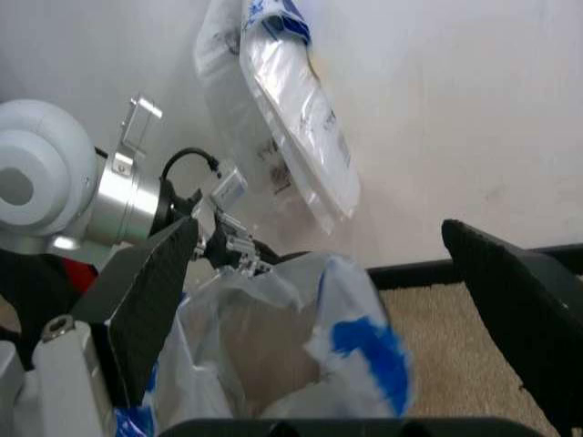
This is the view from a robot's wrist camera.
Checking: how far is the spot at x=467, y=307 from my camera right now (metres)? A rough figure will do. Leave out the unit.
0.60
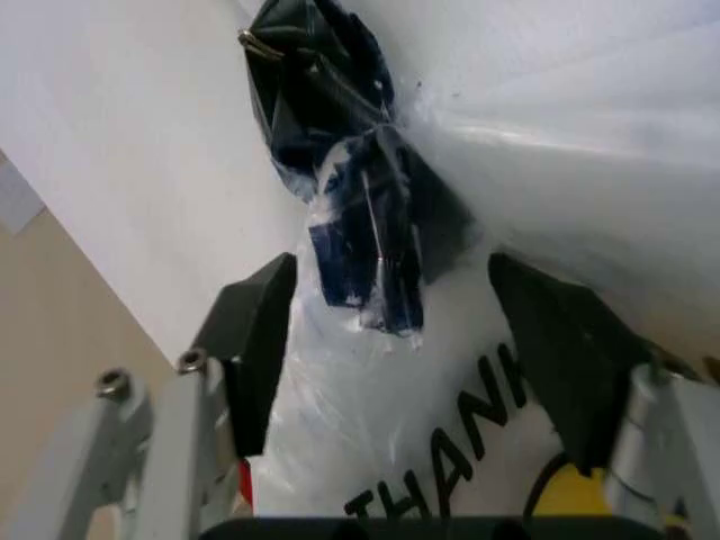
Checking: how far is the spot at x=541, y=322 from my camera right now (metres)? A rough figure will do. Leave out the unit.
0.10
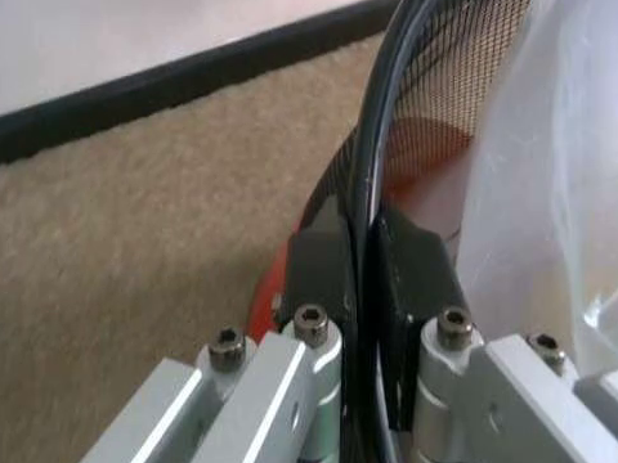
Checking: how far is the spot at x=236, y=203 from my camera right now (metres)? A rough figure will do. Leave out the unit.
0.45
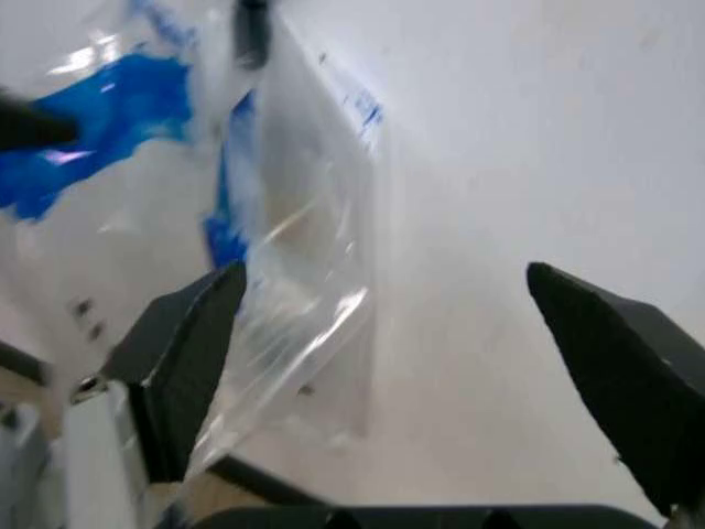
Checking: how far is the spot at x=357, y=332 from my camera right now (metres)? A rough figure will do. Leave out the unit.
0.45
